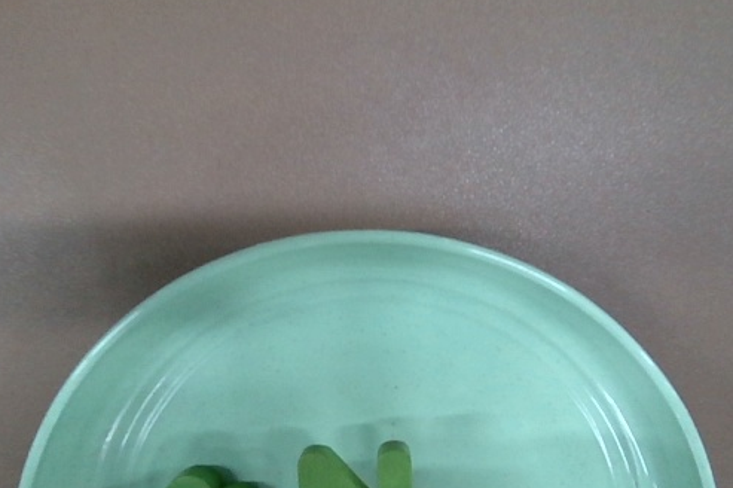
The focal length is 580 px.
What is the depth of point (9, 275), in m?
0.17
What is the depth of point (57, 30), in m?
0.16
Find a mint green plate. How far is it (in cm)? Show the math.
Position in the image: (350, 342)
Opposite edges: (43, 423), (701, 450)
Apparent size = sqrt((701 - 43)^2 + (450 - 423)^2) = 659 px
Real size ≈ 17.6 cm
Distance = focal length * real size / apparent size = 580 * 17.6 / 659 = 15.5 cm
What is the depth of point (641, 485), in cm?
17.1
